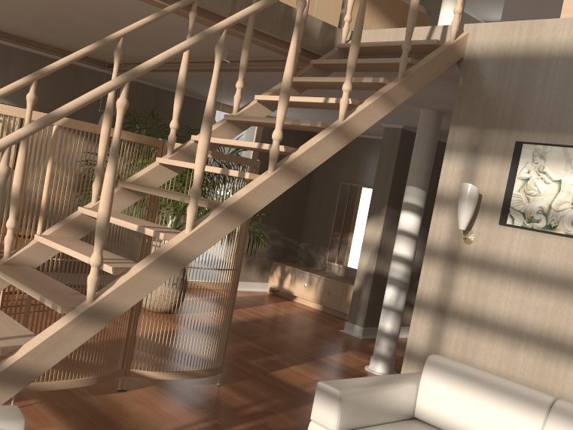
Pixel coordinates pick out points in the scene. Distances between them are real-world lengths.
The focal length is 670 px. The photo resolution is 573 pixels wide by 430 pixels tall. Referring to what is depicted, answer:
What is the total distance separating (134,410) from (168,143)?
63.7 inches

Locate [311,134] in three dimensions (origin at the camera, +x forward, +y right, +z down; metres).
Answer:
(9.67, 0.36, -1.16)

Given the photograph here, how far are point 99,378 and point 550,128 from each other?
3.03m

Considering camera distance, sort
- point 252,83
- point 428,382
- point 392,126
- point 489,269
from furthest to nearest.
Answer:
point 392,126 > point 252,83 > point 489,269 > point 428,382

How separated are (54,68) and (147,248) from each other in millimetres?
1305

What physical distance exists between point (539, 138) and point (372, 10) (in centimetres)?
328

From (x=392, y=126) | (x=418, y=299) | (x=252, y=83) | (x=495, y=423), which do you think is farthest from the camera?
(x=392, y=126)

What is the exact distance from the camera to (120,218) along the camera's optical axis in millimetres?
3391

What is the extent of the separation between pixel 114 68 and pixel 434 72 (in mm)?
1848

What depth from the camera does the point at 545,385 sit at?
3.55 metres

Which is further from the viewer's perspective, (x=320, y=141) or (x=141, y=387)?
(x=141, y=387)

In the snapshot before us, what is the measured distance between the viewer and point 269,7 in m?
4.46

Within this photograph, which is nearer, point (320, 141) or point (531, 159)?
point (320, 141)

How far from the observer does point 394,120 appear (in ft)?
23.2

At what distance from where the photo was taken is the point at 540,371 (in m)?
3.58

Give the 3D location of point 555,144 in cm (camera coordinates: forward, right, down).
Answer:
(368, 149, -39)

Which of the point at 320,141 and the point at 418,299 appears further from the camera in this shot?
the point at 418,299

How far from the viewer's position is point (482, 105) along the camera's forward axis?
404cm

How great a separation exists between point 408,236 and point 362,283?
170 cm

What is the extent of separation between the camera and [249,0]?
4344 mm

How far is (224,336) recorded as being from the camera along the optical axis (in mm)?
4729

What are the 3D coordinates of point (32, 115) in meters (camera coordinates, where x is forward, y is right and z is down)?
(3.58, -1.33, -0.52)

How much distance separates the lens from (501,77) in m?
3.97
